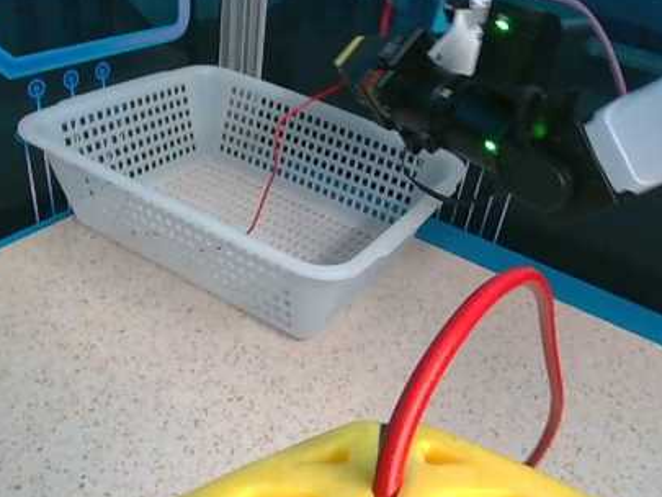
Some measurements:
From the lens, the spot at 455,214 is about 29 in away.
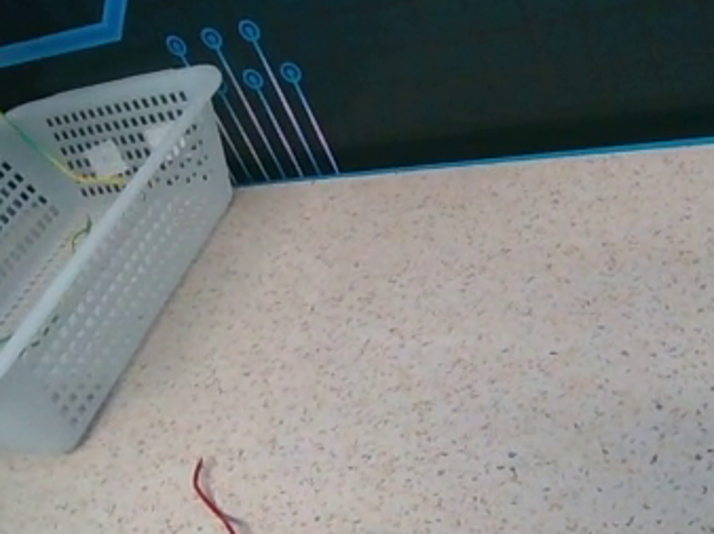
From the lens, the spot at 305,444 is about 19 in away.
